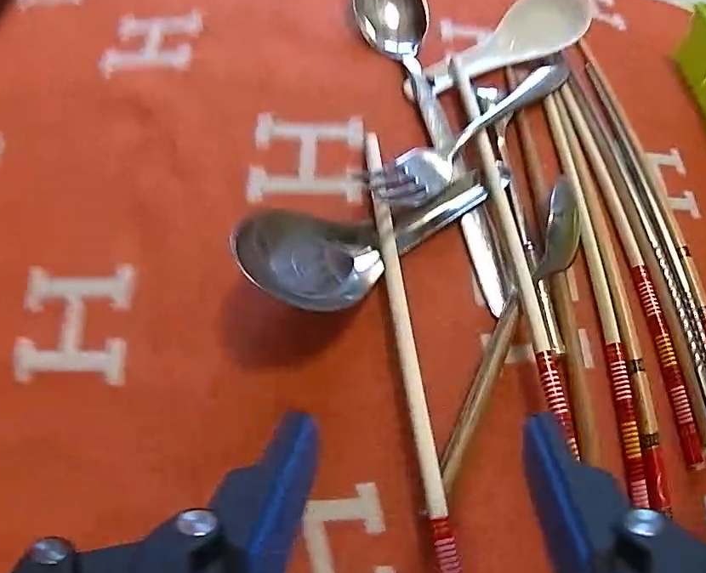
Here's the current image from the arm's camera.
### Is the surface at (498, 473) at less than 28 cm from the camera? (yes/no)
Yes

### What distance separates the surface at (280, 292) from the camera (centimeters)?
15.1 cm

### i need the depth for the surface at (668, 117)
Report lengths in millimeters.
253 mm

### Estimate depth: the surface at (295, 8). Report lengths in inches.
10.0 in

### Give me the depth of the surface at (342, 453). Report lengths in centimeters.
16.8 cm

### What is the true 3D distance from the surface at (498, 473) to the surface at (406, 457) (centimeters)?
3.3 cm

